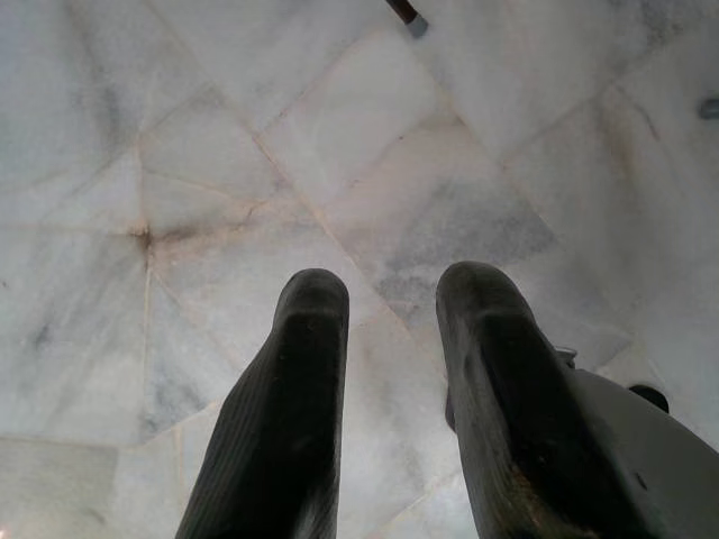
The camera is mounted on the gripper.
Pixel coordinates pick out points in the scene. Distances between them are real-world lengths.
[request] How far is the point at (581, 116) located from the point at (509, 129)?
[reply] 106 mm
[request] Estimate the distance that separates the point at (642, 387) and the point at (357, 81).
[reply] 602 mm
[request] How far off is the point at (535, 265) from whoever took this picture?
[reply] 646 mm
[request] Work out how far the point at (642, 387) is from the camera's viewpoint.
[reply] 632 mm
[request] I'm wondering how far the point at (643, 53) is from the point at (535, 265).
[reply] 348 mm
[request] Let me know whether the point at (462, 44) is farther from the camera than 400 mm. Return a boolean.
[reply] True
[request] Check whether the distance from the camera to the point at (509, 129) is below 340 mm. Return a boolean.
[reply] False
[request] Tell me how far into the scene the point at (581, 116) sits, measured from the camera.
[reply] 651 mm
